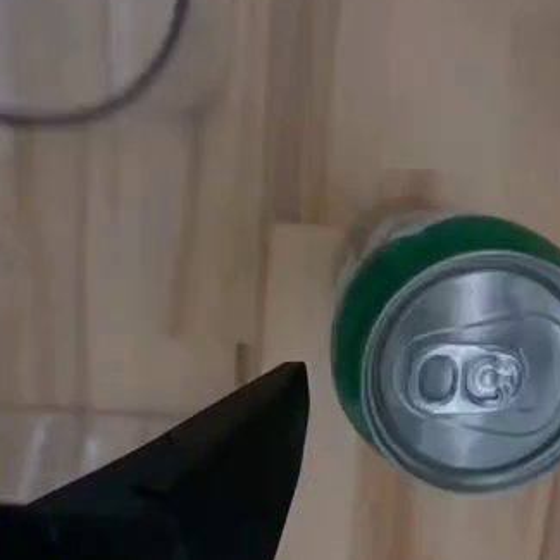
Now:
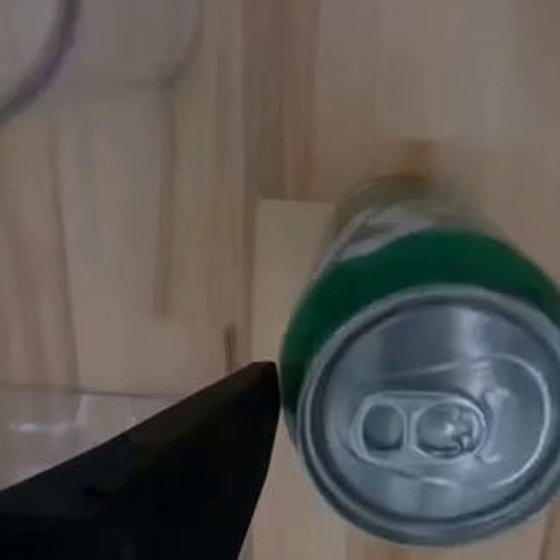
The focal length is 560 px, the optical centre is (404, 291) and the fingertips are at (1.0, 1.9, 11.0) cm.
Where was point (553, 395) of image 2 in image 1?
out of view
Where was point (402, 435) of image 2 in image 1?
[454, 383]
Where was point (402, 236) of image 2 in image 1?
[439, 220]
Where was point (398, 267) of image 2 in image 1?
[446, 239]
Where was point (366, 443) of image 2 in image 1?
[421, 394]
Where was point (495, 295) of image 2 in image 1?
[530, 260]
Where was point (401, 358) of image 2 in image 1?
[452, 315]
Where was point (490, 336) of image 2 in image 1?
[524, 296]
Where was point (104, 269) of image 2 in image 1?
[122, 287]
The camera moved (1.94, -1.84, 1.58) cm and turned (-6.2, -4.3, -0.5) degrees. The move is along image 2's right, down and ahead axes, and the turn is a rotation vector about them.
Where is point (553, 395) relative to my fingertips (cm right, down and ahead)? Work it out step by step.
In image 1: out of view, so can't triangulate
Depth ≈ 10.2 cm
Right of the camera = (x - centre x) × depth / focal length = (553 - 404) × 10.2 / 560 = 2.7 cm
Down from the camera = (y - centre y) × depth / focal length = (395 - 291) × 10.2 / 560 = 1.9 cm
From the fingertips = (right, down, depth) - fingertips = (2.7, 1.9, 10.2) - (1.0, 1.9, 11.0) = (1.7, 0.0, -0.8) cm
Between the fingers? yes
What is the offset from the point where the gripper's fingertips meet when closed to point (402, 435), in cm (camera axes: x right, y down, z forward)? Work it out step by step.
In image 1: (454, 383)
Lens distortion: small
Without the rotation = (454, 383) rotated by (6.2, 4.3, 0.5) degrees = (495, 323)
Disparity in y = 323 - 435 = -112 px
Pixels from centre = 323 - 291 = 32 px
Depth = (focal length × move down - pixels from centre × move ahead) / disparity = (560 × (-1.84) - 32 × 1.58) / (-112) = (-1030.4 - 50.56) / (-112) = -1080.96 / (-112) = 9.7 cm
Right of the camera = (x - centre x) × depth / focal length = (402 - 404) × 9.7 / 560 = 0.0 cm
Down from the camera = (y - centre y) × depth / focal length = (435 - 291) × 9.7 / 560 = 2.5 cm
From the fingertips = (right, down, depth) - fingertips = (0.0, 2.5, 9.7) - (1.0, 1.9, 11.0) = (-1.0, 0.6, -1.3) cm
Between the fingers? yes
